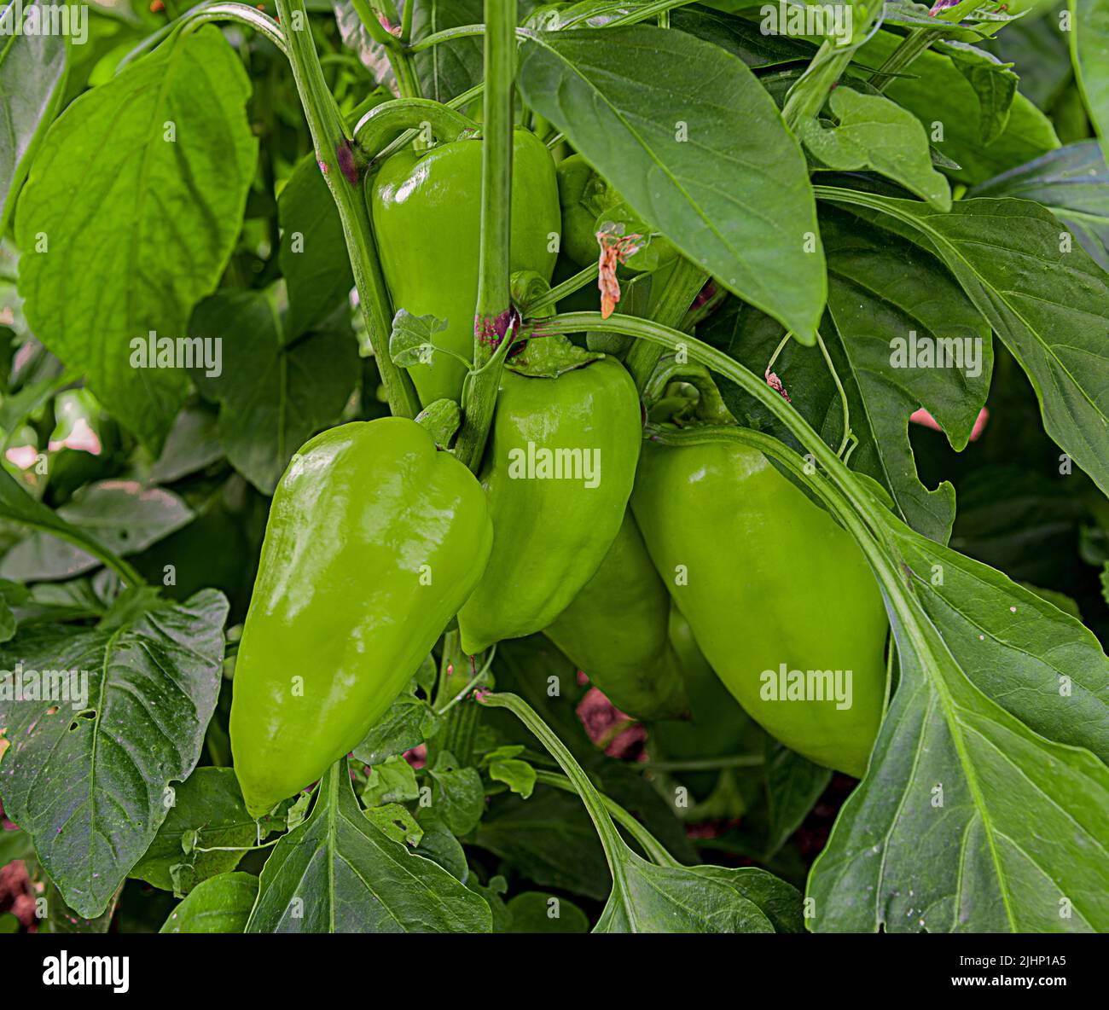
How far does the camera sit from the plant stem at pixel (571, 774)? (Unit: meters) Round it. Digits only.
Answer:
0.50
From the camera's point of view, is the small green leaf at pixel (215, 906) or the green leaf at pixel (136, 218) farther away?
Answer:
green leaf
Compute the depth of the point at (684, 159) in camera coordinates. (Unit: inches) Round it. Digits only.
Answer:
16
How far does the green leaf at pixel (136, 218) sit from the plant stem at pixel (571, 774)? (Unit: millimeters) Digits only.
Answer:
254
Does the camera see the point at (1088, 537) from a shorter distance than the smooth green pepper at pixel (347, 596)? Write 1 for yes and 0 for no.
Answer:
0
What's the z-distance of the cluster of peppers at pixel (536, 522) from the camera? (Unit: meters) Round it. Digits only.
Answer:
0.46
